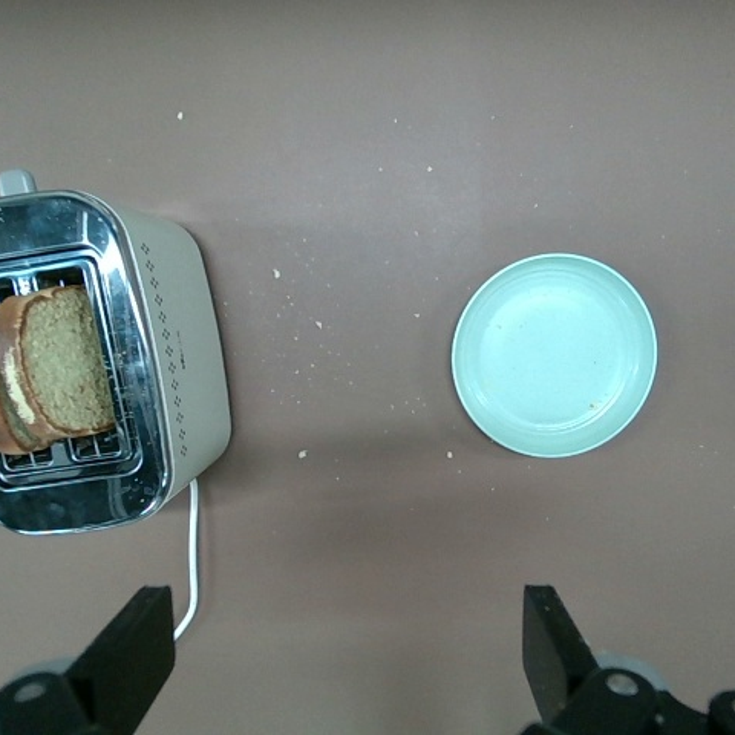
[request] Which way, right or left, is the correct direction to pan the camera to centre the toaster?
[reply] Left
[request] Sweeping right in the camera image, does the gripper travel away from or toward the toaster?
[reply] Away from
